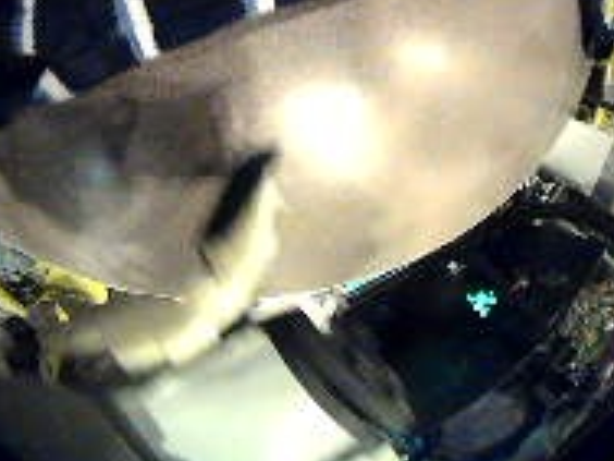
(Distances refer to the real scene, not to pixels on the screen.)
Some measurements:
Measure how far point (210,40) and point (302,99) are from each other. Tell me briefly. The distance of point (210,40) from point (302,99) is about 0.031m.
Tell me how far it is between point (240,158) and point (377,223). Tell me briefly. The distance from point (240,158) to point (377,223) is 0.074m.
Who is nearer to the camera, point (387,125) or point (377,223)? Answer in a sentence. For point (387,125) versus point (377,223), closer to the camera is point (387,125).
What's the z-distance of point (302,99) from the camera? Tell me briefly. Point (302,99) has a depth from the camera of 0.063m.
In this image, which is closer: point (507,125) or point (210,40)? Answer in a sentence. Measured from the camera, the closer of point (507,125) and point (210,40) is point (210,40).
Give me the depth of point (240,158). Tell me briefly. From the lens, point (240,158) is about 0.071m away.
